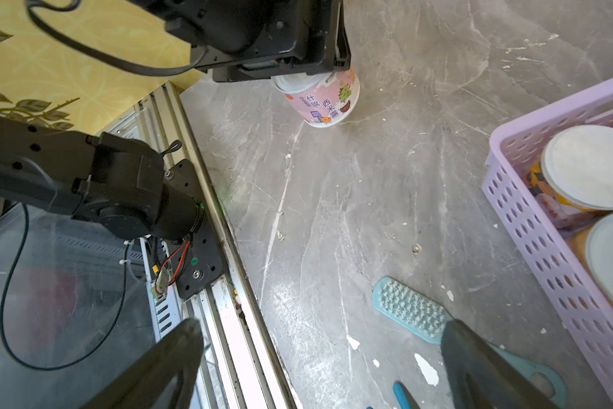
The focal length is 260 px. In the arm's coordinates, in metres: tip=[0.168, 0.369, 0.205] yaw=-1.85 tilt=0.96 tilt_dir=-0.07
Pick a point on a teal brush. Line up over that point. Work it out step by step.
Teal brush: at (411, 308)
Where the gripper would land: (371, 328)
Offset right in the image ≈ 0.042 m
Offset up in the image ≈ 0.018 m
Image right, in the arm's axes = (cos(yaw), sin(yaw)) = (cos(-1.85), sin(-1.85)) = (-0.276, -0.961)
Image up, in the arm's axes = (-sin(yaw), cos(yaw)) = (0.961, -0.276)
Move = offset right × image right + offset up × image up = 0.042 × (-0.276, -0.961) + 0.018 × (0.961, -0.276) = (0.006, -0.045) m
Goal = tip + move = (0.168, 0.369) + (0.006, -0.045) = (0.174, 0.324) m
Distance to move = √(0.006² + (-0.045)²) = 0.045 m
Lined up before moving (within 0.02 m)? 0.045 ≥ 0.02, so no
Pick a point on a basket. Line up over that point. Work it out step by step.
Basket: at (538, 241)
Where the gripper would land: (371, 328)
Offset right in the image ≈ 0.145 m
Offset up in the image ≈ 0.062 m
Image right, in the arm's axes = (cos(yaw), sin(yaw)) = (cos(-1.85), sin(-1.85)) = (-0.276, -0.961)
Image up, in the arm's axes = (-sin(yaw), cos(yaw)) = (0.961, -0.276)
Move = offset right × image right + offset up × image up = 0.145 × (-0.276, -0.961) + 0.062 × (0.961, -0.276) = (0.020, -0.156) m
Goal = tip + move = (0.168, 0.369) + (0.020, -0.156) = (0.188, 0.213) m
Distance to move = √(0.020² + (-0.156)²) = 0.157 m
Lined up before moving (within 0.02 m)? 0.157 ≥ 0.02, so no
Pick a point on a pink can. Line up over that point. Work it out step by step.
Pink can: at (319, 101)
Where the gripper would land: (371, 328)
Offset right in the image ≈ -0.023 m
Offset up in the image ≈ 0.188 m
Image right, in the arm's axes = (cos(yaw), sin(yaw)) = (cos(-1.85), sin(-1.85)) = (-0.276, -0.961)
Image up, in the arm's axes = (-sin(yaw), cos(yaw)) = (0.961, -0.276)
Move = offset right × image right + offset up × image up = -0.023 × (-0.276, -0.961) + 0.188 × (0.961, -0.276) = (0.187, -0.030) m
Goal = tip + move = (0.168, 0.369) + (0.187, -0.030) = (0.355, 0.339) m
Distance to move = √(0.187² + (-0.030)²) = 0.189 m
Lined up before moving (within 0.02 m)? 0.189 ≥ 0.02, so no
